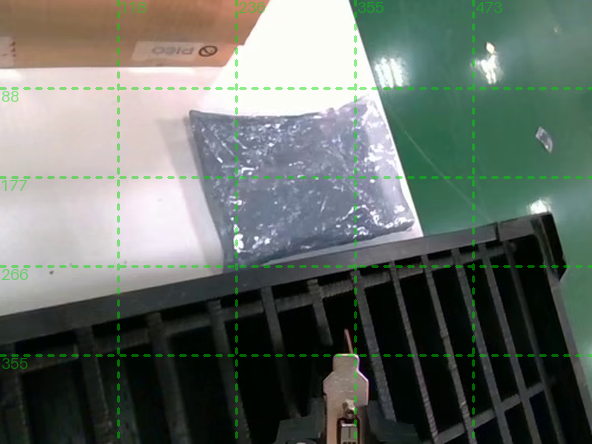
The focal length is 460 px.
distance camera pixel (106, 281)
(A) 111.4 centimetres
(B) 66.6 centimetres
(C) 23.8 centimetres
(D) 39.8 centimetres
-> (D)
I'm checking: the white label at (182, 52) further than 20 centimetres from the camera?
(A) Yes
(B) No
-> (A)
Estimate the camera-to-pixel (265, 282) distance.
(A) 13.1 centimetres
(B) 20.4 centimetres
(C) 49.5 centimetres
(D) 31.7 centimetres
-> (D)
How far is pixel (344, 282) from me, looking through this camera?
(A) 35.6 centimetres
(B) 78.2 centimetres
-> (A)
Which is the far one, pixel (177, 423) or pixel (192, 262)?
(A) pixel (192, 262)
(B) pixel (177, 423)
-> (A)
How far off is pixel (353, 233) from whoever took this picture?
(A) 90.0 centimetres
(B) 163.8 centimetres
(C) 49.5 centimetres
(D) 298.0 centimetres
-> (C)
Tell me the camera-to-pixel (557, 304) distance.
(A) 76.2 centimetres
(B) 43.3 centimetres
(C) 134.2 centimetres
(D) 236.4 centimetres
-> (B)
